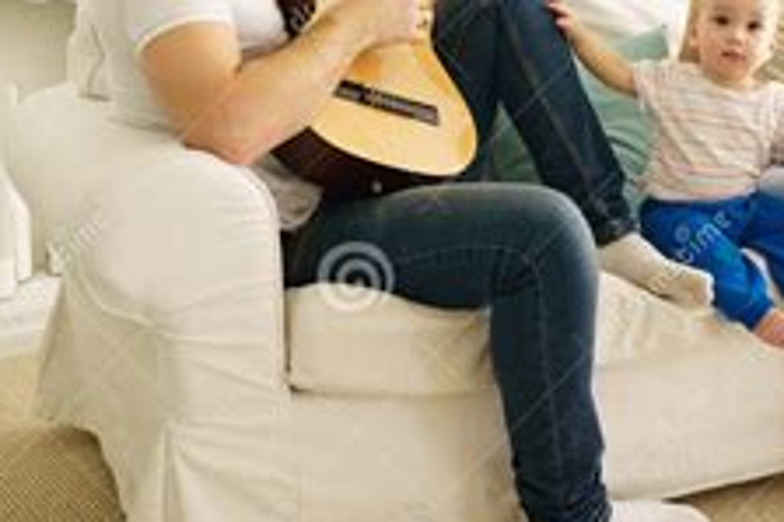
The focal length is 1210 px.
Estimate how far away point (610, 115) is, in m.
1.952
